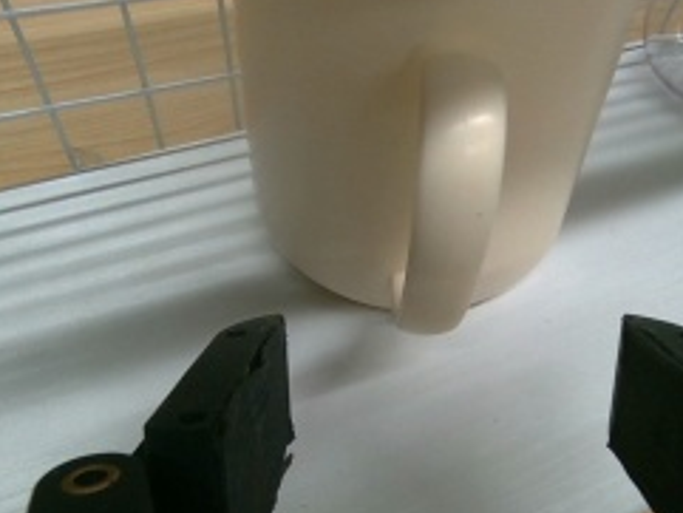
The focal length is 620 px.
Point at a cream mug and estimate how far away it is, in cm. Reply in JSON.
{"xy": [429, 126], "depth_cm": 8.8}
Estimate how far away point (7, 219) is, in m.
0.17
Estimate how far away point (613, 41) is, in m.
0.11
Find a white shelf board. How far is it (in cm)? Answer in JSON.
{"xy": [667, 270], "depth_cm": 17.5}
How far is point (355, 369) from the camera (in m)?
0.15
